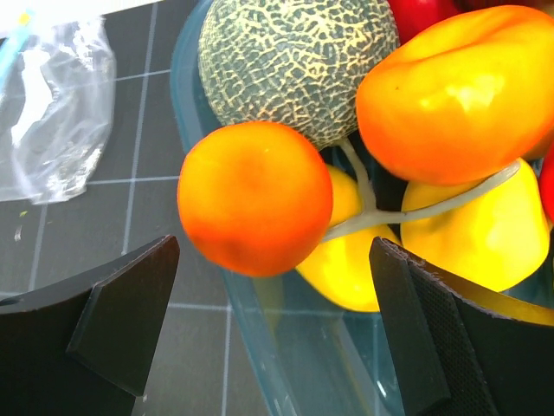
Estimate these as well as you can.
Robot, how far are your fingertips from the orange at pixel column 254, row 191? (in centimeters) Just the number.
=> 2.7
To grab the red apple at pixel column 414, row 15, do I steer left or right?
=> right
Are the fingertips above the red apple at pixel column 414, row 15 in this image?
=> no
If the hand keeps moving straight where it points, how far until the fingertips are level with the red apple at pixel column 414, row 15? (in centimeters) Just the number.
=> 12.1
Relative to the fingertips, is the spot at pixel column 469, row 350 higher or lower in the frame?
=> lower
